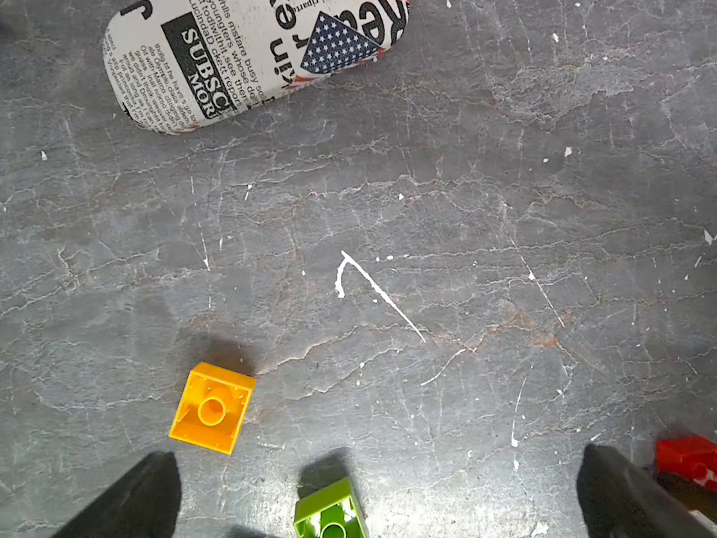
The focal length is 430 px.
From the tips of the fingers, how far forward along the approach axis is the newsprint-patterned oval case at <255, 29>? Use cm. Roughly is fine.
Estimated 17 centimeters.
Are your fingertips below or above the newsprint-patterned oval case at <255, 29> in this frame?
In the frame, the fingertips are below the newsprint-patterned oval case at <255, 29>.
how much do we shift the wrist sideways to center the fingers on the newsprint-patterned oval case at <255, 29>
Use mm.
Should be 62 millimeters left.
